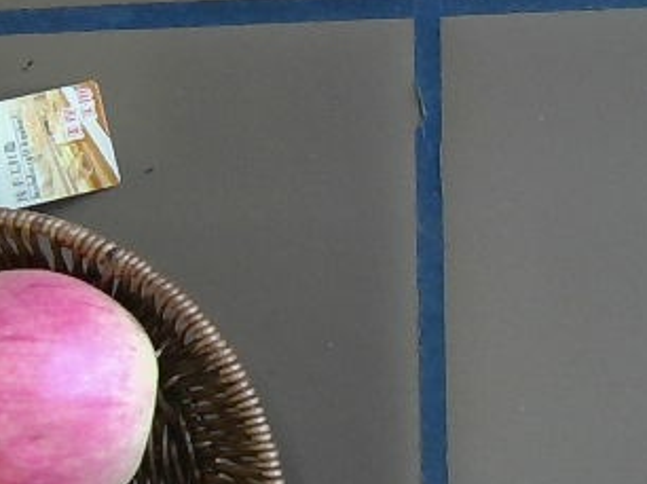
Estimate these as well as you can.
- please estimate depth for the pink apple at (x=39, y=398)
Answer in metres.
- 0.307 m from the camera.
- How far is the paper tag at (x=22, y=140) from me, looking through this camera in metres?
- That's 0.385 m.
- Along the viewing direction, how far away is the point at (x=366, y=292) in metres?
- I'd say 0.371 m.
